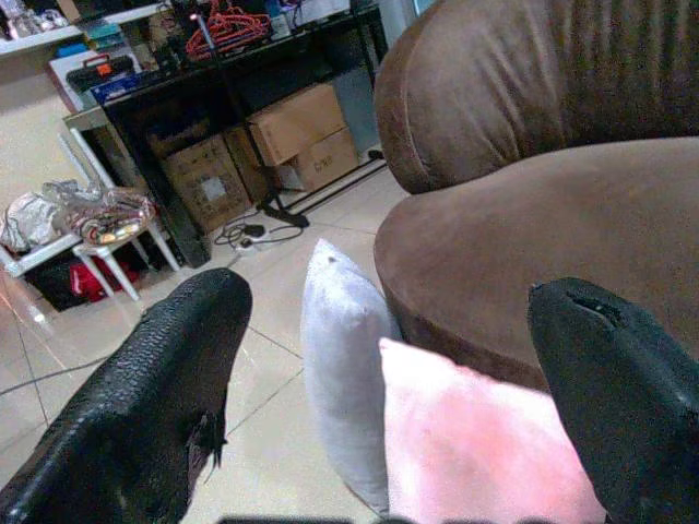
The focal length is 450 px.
A string stretched from the surface at (423, 294) to the small white table near (99, 249) would measure 149.1 cm.
The estimated depth of the small white table near (99, 249) from the camera is 164.6 cm.
The surface at (423, 294) appears at a camera distance of 56.8 cm.
